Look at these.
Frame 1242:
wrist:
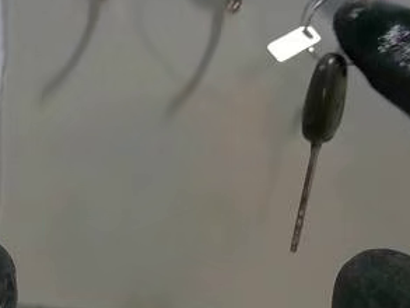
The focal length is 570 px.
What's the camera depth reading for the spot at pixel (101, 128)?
29.4 centimetres
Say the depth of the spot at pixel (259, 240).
30.5 centimetres
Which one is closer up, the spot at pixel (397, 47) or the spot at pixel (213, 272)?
the spot at pixel (397, 47)
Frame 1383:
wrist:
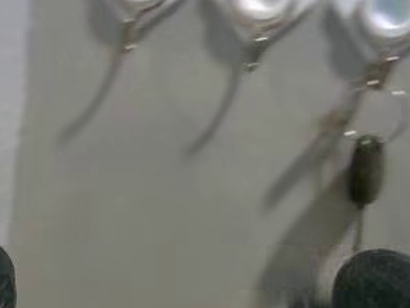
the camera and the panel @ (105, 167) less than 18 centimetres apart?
no
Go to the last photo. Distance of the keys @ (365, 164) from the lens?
29.9 centimetres
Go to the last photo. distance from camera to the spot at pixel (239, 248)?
30.5 centimetres
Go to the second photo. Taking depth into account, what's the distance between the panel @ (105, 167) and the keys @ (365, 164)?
13.2 centimetres
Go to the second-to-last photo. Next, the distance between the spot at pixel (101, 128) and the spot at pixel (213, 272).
9.8 centimetres
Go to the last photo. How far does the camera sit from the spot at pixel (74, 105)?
29.8 centimetres
